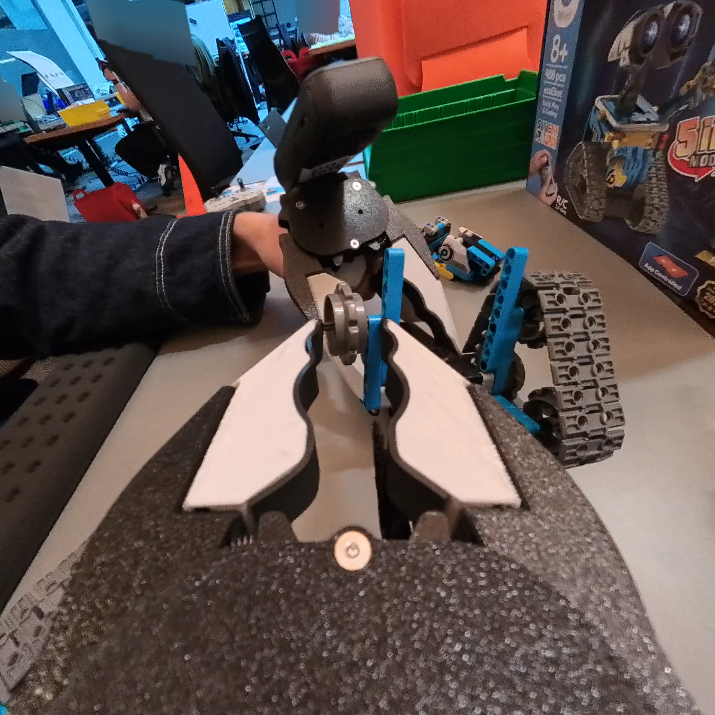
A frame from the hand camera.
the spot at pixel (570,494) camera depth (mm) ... 65
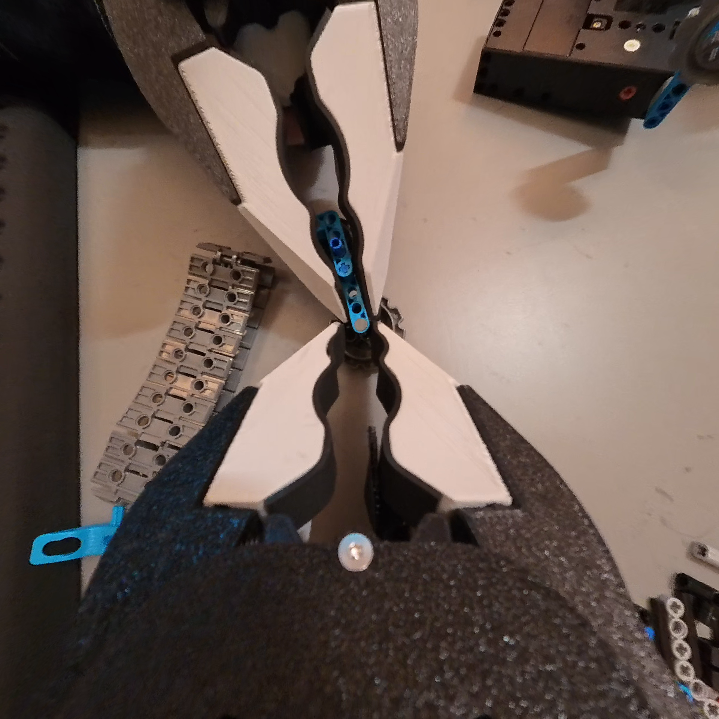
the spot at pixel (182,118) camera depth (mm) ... 97
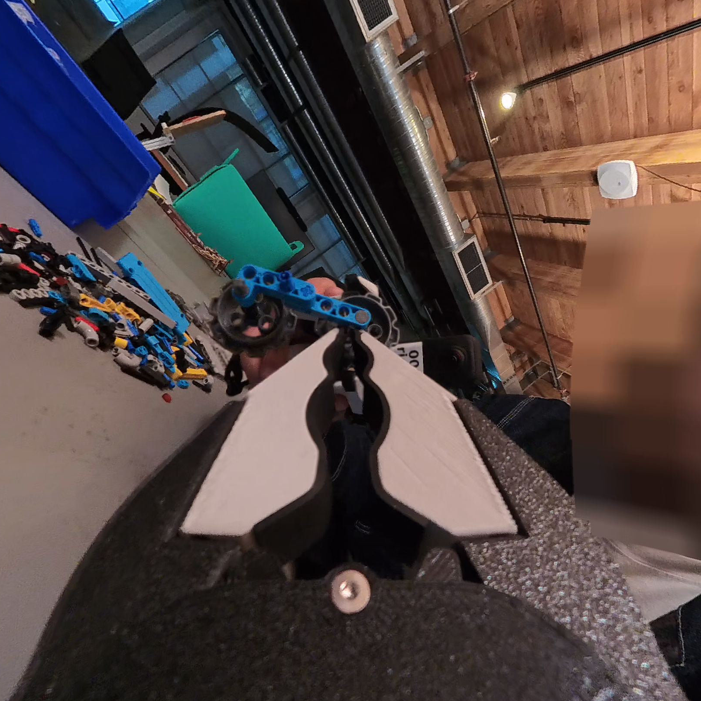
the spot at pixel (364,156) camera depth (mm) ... 5087
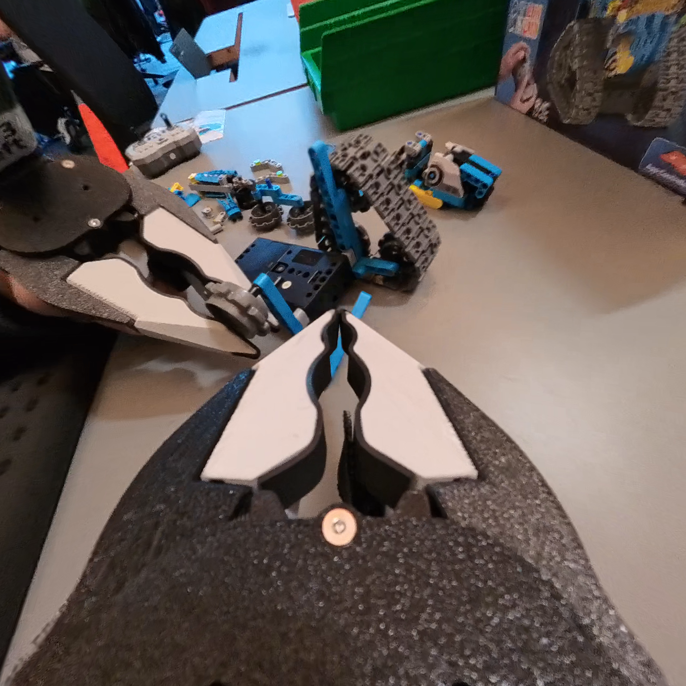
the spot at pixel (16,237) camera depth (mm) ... 145
